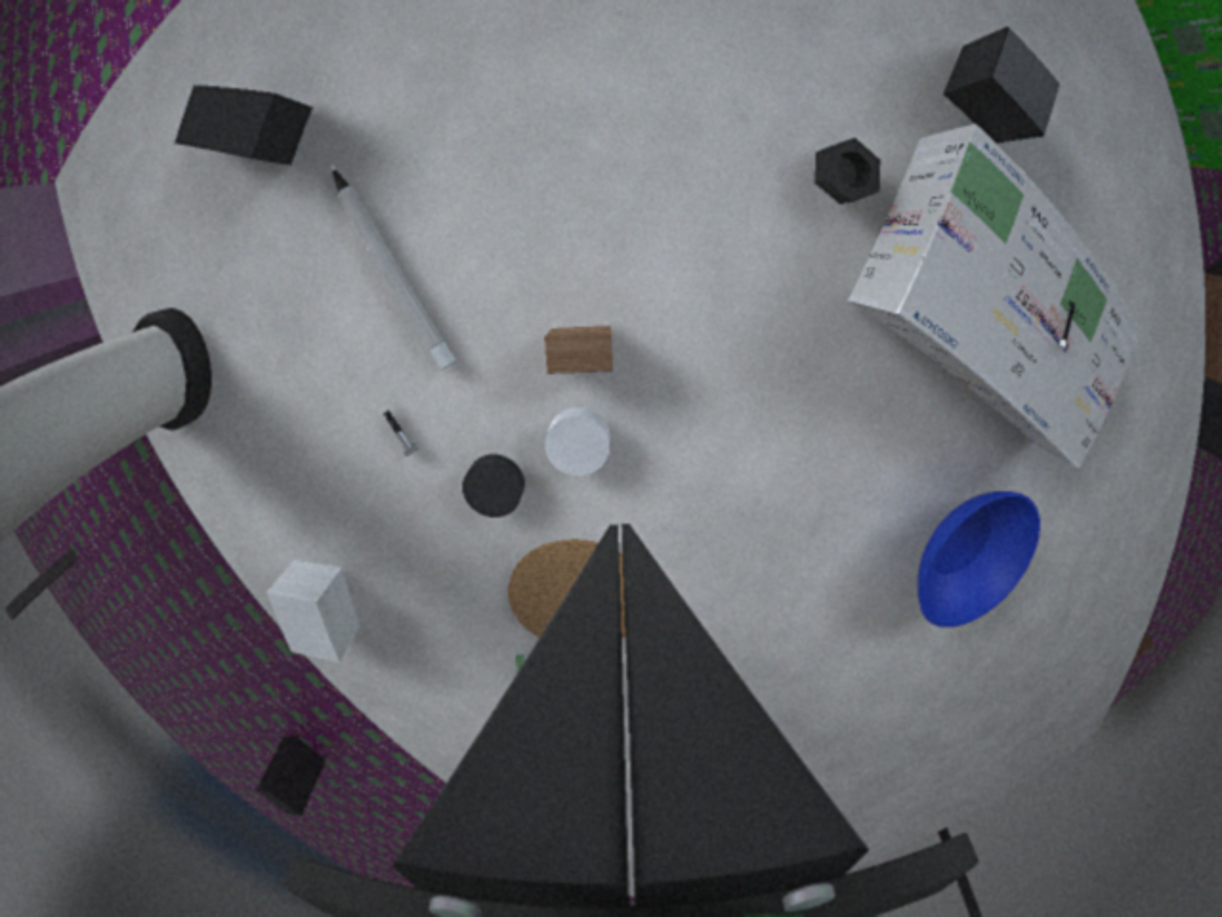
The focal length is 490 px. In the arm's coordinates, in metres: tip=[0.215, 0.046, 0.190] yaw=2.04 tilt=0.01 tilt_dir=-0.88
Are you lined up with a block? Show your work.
Block: at (579, 350)
Where the gripper would land: (617, 390)
Offset right in the picture: about -0.018 m
Offset up in the picture: about 0.029 m
Picture right, in the arm's axes = (cos(yaw), sin(yaw)) = (cos(2.04), sin(2.04)) = (-0.452, 0.892)
Picture up, in the arm's axes = (-sin(yaw), cos(yaw)) = (-0.892, -0.452)
Move = offset right * picture right + offset up * picture up = -0.018 * (-0.452, 0.892) + 0.029 * (-0.892, -0.452) = (-0.018, -0.029) m
New position = tip + move = (0.215, 0.046) + (-0.018, -0.029) = (0.197, 0.017) m
Length of the move = sqrt((-0.018)^2 + (-0.029)^2) = 0.034 m
Lined up (within 0.02 m)? 0.034 >= 0.02, so no
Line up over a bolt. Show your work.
Bolt: at (400, 434)
Where the gripper would land: (617, 390)
Offset right in the picture: about -0.130 m
Offset up in the picture: about -0.017 m
Picture right, in the arm's axes = (cos(yaw), sin(yaw)) = (cos(2.04), sin(2.04)) = (-0.452, 0.892)
Picture up, in the arm's axes = (-sin(yaw), cos(yaw)) = (-0.892, -0.452)
Move = offset right * picture right + offset up * picture up = -0.130 * (-0.452, 0.892) + (-0.017) * (-0.892, -0.452) = (0.074, -0.108) m
New position = tip + move = (0.215, 0.046) + (0.074, -0.108) = (0.289, -0.062) m
Length of the move = sqrt(0.074^2 + (-0.108)^2) = 0.131 m
Lined up already (within 0.02 m)? 0.131 >= 0.02, so no
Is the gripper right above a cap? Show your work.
Cap: at (577, 442)
Where the gripper would land: (617, 390)
Offset right in the picture: about -0.023 m
Offset up in the picture: about -0.024 m
Picture right, in the arm's axes = (cos(yaw), sin(yaw)) = (cos(2.04), sin(2.04)) = (-0.452, 0.892)
Picture up, in the arm's axes = (-sin(yaw), cos(yaw)) = (-0.892, -0.452)
Move = offset right * picture right + offset up * picture up = -0.023 * (-0.452, 0.892) + (-0.024) * (-0.892, -0.452) = (0.032, -0.010) m
New position = tip + move = (0.215, 0.046) + (0.032, -0.010) = (0.247, 0.036) m
Length of the move = sqrt(0.032^2 + (-0.010)^2) = 0.034 m
Lined up (within 0.02 m)? 0.034 >= 0.02, so no
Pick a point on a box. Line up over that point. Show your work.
Box: at (999, 291)
Where the gripper would land: (617, 390)
Offset right in the picture: about 0.200 m
Offset up in the picture: about 0.069 m
Picture right, in the arm's axes = (cos(yaw), sin(yaw)) = (cos(2.04), sin(2.04)) = (-0.452, 0.892)
Picture up, in the arm's axes = (-sin(yaw), cos(yaw)) = (-0.892, -0.452)
Move = offset right * picture right + offset up * picture up = 0.200 * (-0.452, 0.892) + 0.069 * (-0.892, -0.452) = (-0.152, 0.147) m
New position = tip + move = (0.215, 0.046) + (-0.152, 0.147) = (0.063, 0.193) m
Length of the move = sqrt((-0.152)^2 + 0.147^2) = 0.211 m
Lined up already (within 0.02 m)? 0.211 >= 0.02, so no
